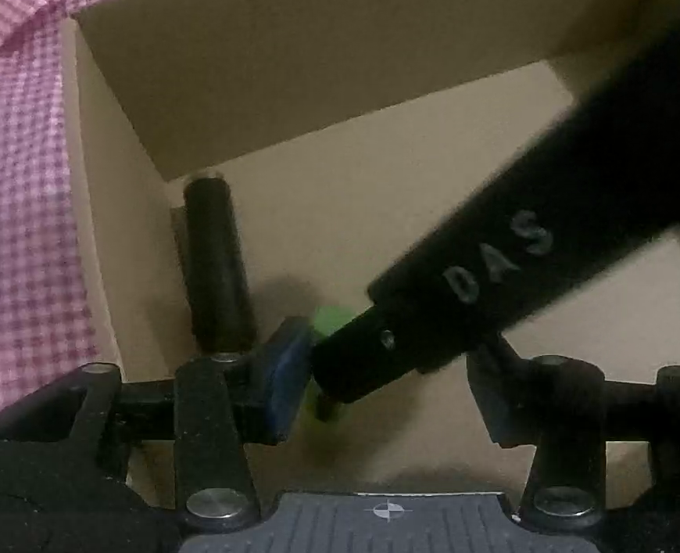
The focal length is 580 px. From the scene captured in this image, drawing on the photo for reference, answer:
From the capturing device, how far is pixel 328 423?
220 millimetres

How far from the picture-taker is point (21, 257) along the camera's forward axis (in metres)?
0.26

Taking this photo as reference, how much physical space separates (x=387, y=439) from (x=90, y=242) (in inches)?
5.22

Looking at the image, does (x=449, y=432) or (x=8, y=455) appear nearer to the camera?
(x=8, y=455)

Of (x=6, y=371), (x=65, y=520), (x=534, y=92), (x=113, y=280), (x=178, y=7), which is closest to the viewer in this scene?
(x=65, y=520)

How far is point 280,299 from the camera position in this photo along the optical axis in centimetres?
24.3

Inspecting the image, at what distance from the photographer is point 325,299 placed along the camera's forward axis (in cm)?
24.2

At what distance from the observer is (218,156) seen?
0.883ft

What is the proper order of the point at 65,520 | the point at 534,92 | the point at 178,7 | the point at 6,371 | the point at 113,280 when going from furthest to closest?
the point at 534,92 > the point at 6,371 > the point at 178,7 > the point at 113,280 > the point at 65,520

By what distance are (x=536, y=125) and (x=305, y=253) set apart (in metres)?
0.13

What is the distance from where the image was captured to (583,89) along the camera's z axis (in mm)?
287

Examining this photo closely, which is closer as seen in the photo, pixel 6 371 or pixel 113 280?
pixel 113 280

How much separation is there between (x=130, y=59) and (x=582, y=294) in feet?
0.69

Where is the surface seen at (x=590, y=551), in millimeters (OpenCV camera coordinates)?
(27, 32, 56)

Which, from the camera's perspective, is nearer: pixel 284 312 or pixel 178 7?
pixel 178 7

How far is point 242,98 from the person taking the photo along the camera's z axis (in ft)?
0.81

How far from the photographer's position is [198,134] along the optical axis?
25.4 centimetres

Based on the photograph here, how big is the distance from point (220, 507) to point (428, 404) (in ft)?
0.54

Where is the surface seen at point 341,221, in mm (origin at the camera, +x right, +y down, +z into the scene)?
(0, -24, 257)

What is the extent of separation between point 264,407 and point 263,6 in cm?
16.8

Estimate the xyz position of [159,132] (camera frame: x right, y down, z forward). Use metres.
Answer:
(-0.081, -0.061, 0.245)

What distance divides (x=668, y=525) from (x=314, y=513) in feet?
0.14

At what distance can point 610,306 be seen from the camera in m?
0.23
